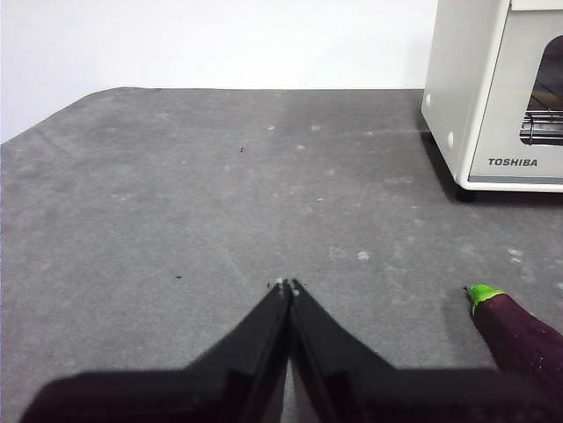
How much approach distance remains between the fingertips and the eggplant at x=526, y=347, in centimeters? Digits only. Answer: 7.8
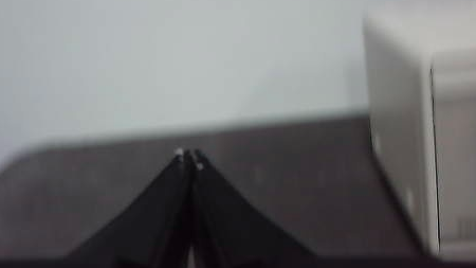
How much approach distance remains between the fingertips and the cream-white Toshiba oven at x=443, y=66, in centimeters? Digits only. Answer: 22.7
